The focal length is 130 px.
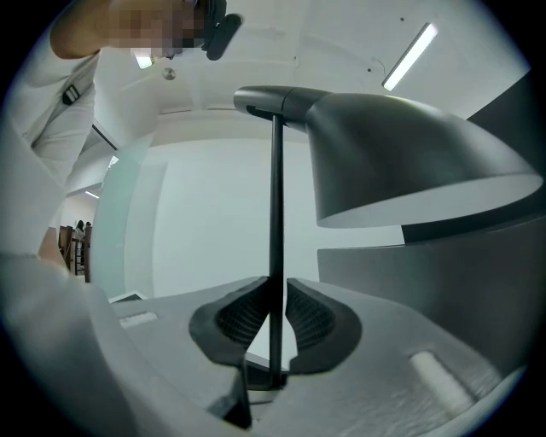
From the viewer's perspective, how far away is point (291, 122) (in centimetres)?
12.0

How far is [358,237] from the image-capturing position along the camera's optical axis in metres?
1.46

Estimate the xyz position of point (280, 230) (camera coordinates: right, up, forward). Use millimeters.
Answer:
(5, -12, 109)

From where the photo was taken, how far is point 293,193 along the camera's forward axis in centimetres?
150.9

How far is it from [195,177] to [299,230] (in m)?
1.38

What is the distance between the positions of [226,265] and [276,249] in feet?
4.21

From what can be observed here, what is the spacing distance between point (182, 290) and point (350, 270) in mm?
1515

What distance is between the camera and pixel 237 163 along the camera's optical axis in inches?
59.59

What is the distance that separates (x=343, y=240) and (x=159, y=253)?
2.13 meters

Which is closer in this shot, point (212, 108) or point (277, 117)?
point (277, 117)

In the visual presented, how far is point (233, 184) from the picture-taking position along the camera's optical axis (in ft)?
4.69

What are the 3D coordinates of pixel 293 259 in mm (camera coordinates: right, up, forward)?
(196, -450, 1310)

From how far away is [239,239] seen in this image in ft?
4.22

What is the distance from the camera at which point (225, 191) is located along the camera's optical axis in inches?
55.03

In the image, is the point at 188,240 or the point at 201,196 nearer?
the point at 188,240

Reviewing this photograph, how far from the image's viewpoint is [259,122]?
1.99 metres

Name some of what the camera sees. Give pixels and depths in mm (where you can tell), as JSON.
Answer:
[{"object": "shade", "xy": [400, 161]}, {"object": "stem", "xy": [276, 205], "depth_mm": 111}]

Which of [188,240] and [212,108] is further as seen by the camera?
[212,108]
